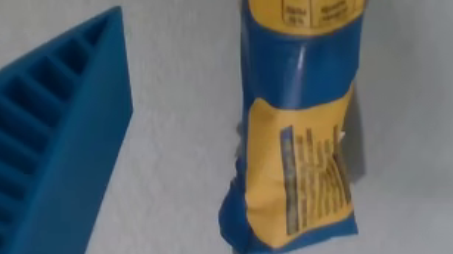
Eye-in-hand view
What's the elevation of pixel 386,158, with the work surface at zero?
0.0 cm
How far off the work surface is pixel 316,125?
3.4 cm
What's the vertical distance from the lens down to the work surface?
23.2 cm
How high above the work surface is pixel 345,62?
3.0 cm
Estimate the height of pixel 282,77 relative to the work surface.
3.4 cm
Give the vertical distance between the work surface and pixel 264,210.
3.0 cm
